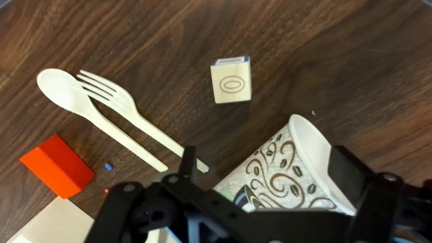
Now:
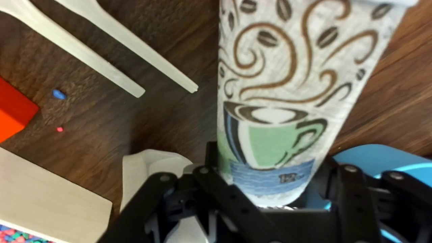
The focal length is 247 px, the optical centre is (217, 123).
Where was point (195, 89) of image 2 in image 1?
[207, 170]
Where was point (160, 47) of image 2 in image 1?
[179, 138]
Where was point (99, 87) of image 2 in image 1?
[135, 163]
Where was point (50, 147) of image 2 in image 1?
[98, 203]
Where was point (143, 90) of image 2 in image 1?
[166, 167]
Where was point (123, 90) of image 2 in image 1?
[151, 167]
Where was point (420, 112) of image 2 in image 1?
out of view
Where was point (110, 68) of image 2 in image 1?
[143, 151]
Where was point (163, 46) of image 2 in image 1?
[181, 138]
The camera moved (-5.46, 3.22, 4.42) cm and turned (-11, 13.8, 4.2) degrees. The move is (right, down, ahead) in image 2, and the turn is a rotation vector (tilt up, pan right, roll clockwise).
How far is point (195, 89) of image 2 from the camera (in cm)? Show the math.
In image 1: (207, 170)
Lens distortion: small
Corrected for the turn = (207, 170) rotated by (11, -13.8, -4.2) degrees = (148, 126)
Disparity in x = 148 − 195 = -47 px
Pixels from centre = 148 − 217 = -69 px
Depth = (focal length × move right − pixels from centre × move ahead) ÷ disparity = (247 × (-5.46) − (-69) × 4.42) ÷ (-47) = (-1348.62 − (-304.98)) ÷ (-47) = -1043.64 ÷ (-47) = 22.2 cm
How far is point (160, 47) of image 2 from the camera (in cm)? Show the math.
In image 1: (179, 138)
Lens distortion: small
Corrected for the turn = (179, 138) rotated by (11, -13.8, -4.2) degrees = (113, 95)
Disparity in y = 95 − 47 = 48 px
Pixels from centre = 95 − 123 = -28 px
Depth = (focal length × move down − pixels from centre × move ahead) ÷ disparity = (247 × 3.22 − (-28) × 4.42) ÷ 48 = (795.34 − (-123.76)) ÷ 48 = 919.1 ÷ 48 = 19.1 cm
